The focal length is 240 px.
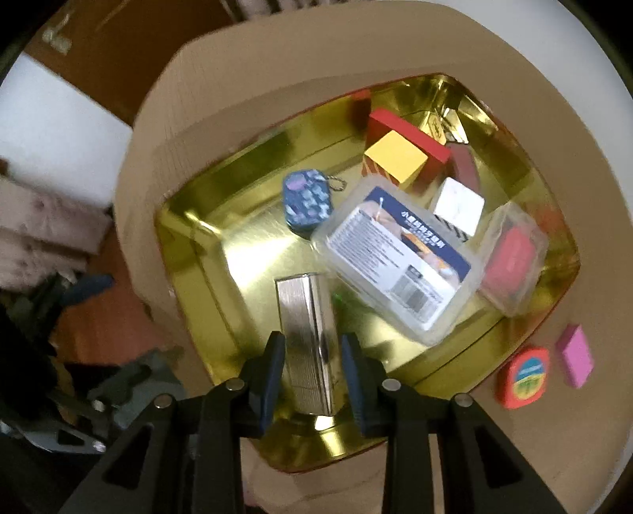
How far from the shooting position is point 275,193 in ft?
0.54

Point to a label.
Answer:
(395, 257)

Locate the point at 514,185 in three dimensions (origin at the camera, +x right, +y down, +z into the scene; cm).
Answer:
(15.1, -6.3, 13.1)

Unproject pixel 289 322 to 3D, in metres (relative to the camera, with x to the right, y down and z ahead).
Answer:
(-0.013, 0.027, 0.120)

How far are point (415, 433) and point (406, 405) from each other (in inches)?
0.49

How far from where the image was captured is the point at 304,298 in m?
0.12

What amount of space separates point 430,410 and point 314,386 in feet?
0.20

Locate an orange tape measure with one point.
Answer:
(524, 375)

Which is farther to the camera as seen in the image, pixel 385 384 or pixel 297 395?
pixel 297 395

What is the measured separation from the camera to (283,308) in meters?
0.12

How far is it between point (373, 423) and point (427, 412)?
1.9 centimetres

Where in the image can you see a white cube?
(459,206)

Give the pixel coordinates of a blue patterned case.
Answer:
(306,202)

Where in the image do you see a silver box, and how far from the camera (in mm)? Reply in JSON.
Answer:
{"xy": [306, 336], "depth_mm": 116}

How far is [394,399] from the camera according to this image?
0.223 ft

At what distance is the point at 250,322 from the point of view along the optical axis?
0.16 metres

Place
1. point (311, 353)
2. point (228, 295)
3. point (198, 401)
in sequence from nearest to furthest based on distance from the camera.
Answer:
point (198, 401)
point (311, 353)
point (228, 295)

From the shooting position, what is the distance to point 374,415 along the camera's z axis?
0.07m

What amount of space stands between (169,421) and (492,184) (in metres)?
0.23

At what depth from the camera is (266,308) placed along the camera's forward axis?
15.7 centimetres

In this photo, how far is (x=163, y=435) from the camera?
4.8 centimetres

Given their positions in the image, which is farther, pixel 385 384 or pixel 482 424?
pixel 385 384

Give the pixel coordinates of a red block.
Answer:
[411,137]
